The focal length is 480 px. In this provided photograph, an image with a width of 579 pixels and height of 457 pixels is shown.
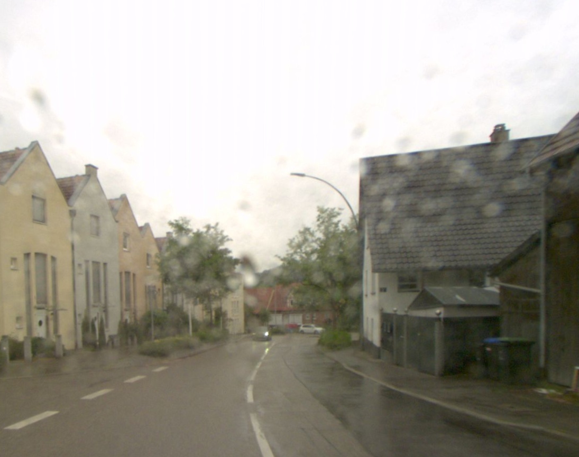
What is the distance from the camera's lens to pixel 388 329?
1885 centimetres

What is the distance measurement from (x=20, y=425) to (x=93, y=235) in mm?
20812

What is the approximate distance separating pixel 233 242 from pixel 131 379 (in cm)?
2566

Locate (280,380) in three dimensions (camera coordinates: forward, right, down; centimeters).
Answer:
(1444, -32, 459)

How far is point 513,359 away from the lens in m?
12.1

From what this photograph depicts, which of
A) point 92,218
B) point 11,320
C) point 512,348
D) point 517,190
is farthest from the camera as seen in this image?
point 92,218

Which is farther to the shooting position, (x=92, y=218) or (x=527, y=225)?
(x=92, y=218)

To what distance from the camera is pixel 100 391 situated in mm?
11064

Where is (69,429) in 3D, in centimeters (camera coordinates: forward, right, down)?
(683, -355, 319)

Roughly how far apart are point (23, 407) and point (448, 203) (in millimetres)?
19046

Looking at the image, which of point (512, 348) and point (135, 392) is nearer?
point (135, 392)

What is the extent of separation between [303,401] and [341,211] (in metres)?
37.4

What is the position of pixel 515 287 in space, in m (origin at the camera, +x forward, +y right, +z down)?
(13.73, 5.42, 1.63)

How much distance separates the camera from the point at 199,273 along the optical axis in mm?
27909

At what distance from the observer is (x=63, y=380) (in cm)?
1265

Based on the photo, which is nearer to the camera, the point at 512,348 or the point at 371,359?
the point at 512,348

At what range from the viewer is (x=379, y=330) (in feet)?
67.3

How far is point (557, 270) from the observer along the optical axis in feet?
40.2

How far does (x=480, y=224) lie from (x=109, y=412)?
17.5 meters

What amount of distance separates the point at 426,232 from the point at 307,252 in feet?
67.4

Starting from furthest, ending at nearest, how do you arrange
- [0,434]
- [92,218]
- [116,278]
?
[116,278], [92,218], [0,434]

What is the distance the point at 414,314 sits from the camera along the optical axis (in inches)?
657

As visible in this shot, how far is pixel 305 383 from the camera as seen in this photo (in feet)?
45.0
